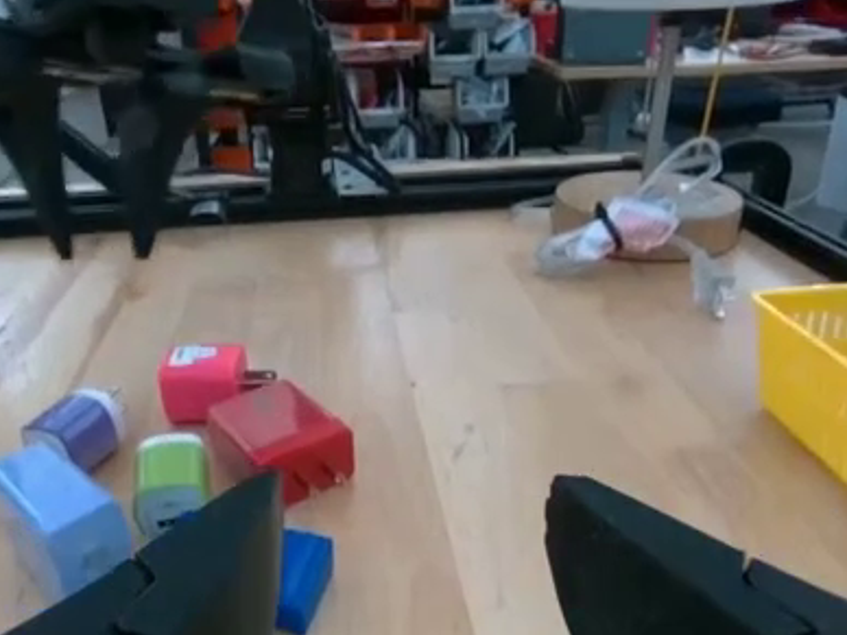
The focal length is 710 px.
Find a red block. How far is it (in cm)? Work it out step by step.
Pixel: (276, 430)
Opposite edges: (227, 466), (337, 417)
Apparent size = √((337 − 227)² + (466 − 417)²) = 120 px
Actual size ≈ 5.2 cm
Depth = focal length × actual size / apparent size = 710 × 5.2 / 120 = 30.8 cm
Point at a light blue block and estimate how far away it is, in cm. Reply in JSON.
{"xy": [66, 522], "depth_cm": 23.4}
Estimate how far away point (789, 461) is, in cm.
31.2
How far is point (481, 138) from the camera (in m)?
2.166
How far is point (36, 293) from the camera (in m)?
0.521
